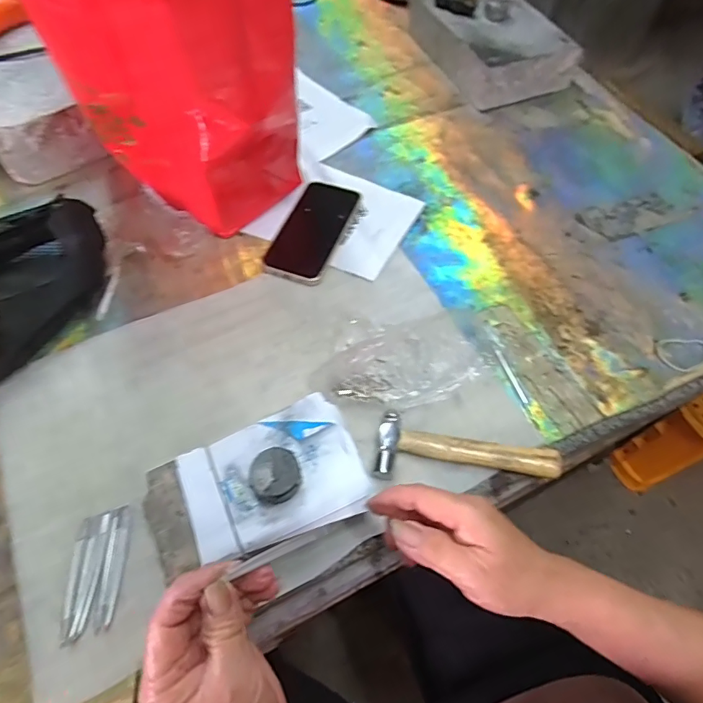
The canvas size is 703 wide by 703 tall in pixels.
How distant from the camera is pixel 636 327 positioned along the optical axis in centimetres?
50.6

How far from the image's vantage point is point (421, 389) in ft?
1.553

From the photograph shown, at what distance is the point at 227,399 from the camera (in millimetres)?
463

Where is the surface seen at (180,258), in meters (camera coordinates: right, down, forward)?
(-0.190, -0.103, 0.543)

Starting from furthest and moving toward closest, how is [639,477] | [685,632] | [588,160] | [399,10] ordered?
1. [639,477]
2. [399,10]
3. [588,160]
4. [685,632]

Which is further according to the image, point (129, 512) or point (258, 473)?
point (129, 512)

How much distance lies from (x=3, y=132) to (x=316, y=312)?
0.398 metres

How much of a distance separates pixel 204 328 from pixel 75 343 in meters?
0.125

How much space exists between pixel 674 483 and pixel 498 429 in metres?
0.692

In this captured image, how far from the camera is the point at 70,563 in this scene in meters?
0.387

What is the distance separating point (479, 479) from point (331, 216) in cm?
33.6

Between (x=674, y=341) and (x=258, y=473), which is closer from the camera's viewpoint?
(x=258, y=473)

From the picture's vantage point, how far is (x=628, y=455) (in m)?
0.925

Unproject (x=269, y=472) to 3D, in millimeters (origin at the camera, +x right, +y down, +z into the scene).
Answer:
(-62, 91, 369)

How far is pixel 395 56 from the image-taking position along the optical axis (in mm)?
725

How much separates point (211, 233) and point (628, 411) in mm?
466

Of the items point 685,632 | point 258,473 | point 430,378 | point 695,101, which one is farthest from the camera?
point 695,101

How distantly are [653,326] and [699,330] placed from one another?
4.6 cm

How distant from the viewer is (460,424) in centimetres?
46.1

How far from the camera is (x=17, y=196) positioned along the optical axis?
59.1 centimetres

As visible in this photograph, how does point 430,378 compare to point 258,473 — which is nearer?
point 258,473

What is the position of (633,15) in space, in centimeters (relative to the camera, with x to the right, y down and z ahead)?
(79.7, -95.1, 138.2)

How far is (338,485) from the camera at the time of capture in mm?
386
